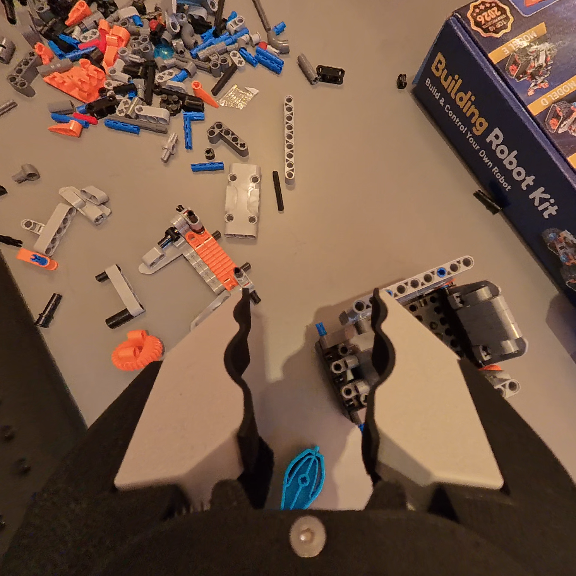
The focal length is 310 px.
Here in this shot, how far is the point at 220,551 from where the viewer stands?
4.4 cm

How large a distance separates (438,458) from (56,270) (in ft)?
0.867

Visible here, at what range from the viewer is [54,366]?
0.218 metres

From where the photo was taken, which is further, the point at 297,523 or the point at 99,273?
the point at 99,273

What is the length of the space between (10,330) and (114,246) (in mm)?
82

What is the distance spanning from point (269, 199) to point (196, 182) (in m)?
0.057

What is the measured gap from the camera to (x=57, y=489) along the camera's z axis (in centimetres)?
5.8

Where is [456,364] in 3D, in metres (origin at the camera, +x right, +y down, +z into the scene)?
(0.049, 0.022, 0.084)

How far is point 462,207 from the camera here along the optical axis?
25.0 cm

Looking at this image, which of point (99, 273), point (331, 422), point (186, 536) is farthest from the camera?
point (99, 273)

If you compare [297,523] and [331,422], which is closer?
[297,523]

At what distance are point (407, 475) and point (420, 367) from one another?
0.031 m

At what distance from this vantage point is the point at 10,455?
18.5cm

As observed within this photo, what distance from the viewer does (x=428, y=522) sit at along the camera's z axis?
0.149 feet

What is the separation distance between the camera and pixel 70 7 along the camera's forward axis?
284mm

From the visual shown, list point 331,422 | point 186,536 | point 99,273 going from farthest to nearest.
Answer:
point 99,273
point 331,422
point 186,536

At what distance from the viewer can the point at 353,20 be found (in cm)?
29.4

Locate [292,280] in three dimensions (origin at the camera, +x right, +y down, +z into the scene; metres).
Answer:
(0.005, -0.004, 0.235)

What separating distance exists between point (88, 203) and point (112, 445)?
228mm

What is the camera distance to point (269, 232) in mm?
244

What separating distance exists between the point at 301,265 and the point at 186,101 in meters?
0.154

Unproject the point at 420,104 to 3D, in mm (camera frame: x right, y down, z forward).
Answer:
(114, -153, 274)
